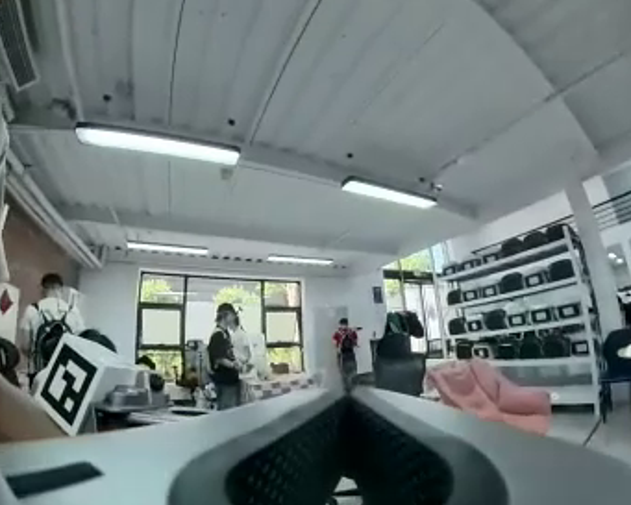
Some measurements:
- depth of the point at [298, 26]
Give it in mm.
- 1426 millimeters from the camera.
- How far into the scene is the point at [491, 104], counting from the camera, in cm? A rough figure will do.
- The camera is 190 centimeters from the point at [491, 104].
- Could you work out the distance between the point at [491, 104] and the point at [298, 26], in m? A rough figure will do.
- It's about 1.64 meters.
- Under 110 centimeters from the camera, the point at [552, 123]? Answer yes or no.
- No
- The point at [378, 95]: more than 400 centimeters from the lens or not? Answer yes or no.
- No
